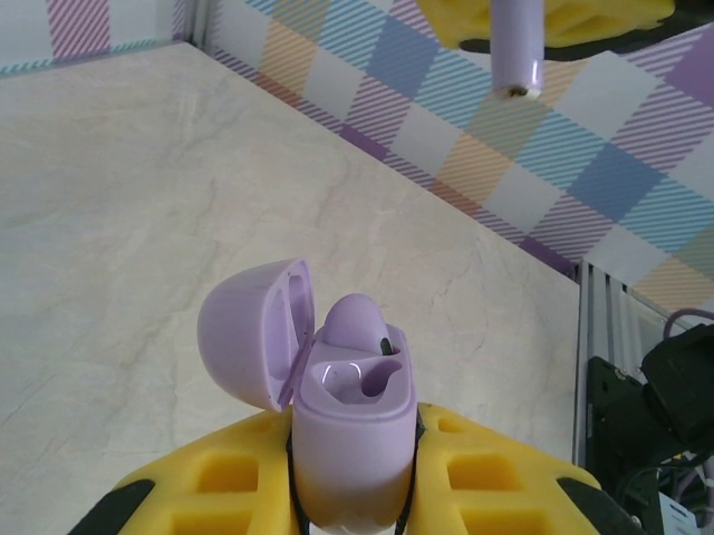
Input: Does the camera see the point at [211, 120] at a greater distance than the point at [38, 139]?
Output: Yes
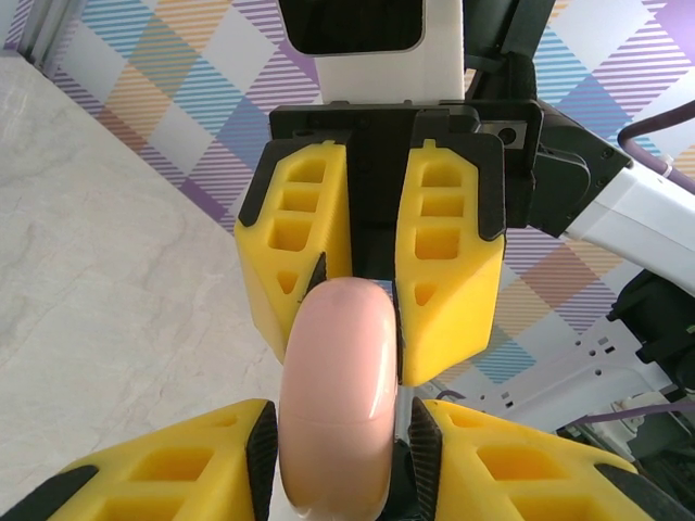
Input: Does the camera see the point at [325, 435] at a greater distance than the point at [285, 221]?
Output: No
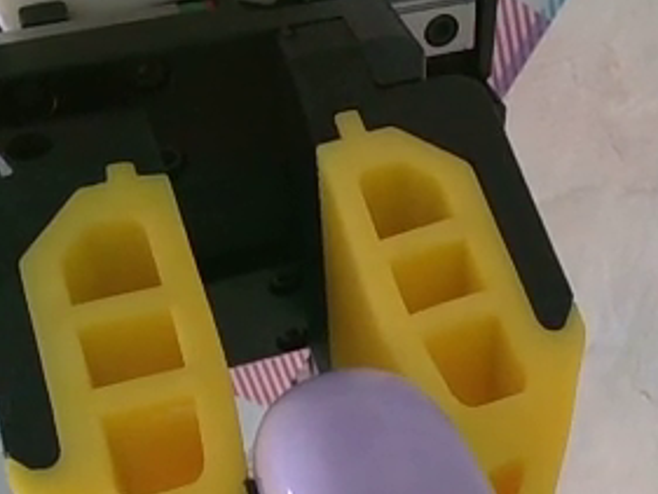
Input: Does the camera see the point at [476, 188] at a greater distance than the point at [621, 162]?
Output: No
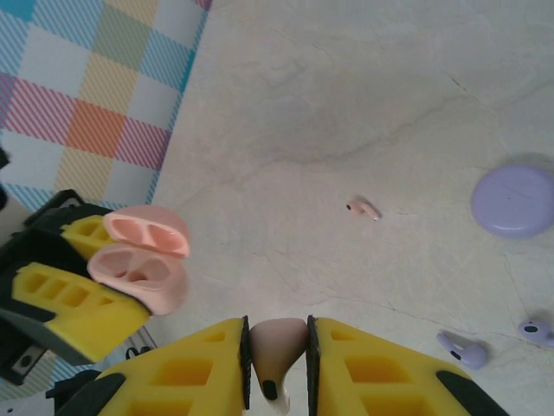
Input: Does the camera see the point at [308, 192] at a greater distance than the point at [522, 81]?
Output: Yes
